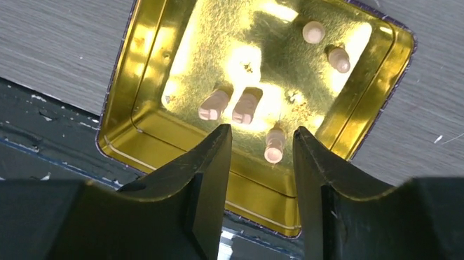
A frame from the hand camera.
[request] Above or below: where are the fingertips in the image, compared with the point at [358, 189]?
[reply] Above
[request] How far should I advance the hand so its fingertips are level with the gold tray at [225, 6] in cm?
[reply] 11.9 cm
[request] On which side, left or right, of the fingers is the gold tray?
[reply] Left
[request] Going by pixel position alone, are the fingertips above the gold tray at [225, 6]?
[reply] No
